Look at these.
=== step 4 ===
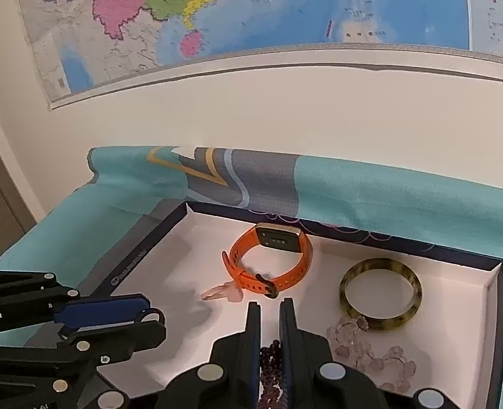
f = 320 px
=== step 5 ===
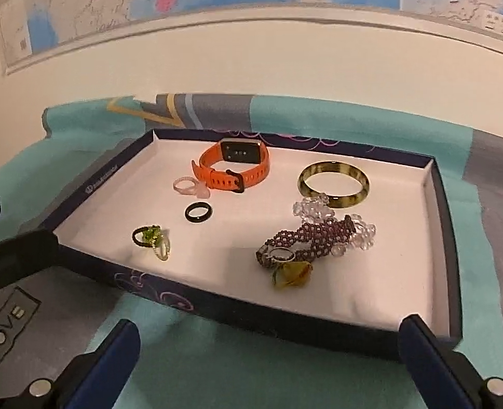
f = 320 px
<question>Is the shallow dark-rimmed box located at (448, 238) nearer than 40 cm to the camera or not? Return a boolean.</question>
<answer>True</answer>
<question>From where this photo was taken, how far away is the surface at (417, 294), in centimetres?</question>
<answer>17.6</answer>
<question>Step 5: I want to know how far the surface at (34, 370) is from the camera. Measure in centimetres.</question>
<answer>14.9</answer>
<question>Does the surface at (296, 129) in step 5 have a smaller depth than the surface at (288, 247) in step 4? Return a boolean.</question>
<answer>False</answer>
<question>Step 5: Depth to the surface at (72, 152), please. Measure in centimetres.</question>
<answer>40.5</answer>
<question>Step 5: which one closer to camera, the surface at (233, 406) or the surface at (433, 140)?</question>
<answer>surface at (233, 406)</answer>
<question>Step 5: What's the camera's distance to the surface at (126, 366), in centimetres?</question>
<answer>9.0</answer>
